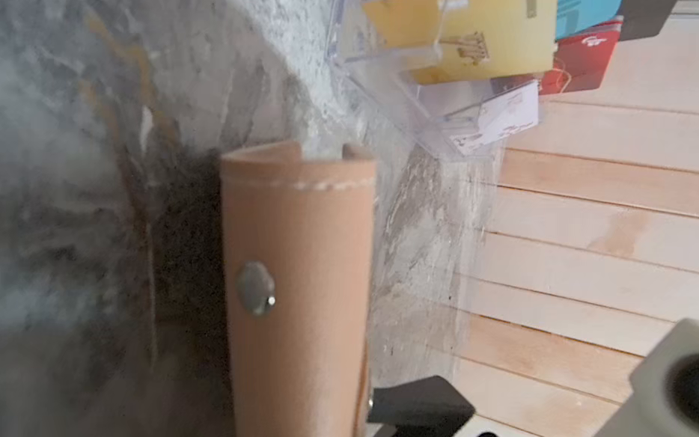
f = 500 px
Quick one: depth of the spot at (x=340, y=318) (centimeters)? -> Approximately 6.9 cm
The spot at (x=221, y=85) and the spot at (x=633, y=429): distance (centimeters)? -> Approximately 16.9 cm
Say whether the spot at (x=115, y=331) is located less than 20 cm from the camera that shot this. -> Yes
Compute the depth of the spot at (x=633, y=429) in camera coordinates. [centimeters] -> Approximately 17.9 cm
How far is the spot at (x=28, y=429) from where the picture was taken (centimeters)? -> Approximately 7.2 cm
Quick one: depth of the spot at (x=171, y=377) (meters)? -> Approximately 0.105 m
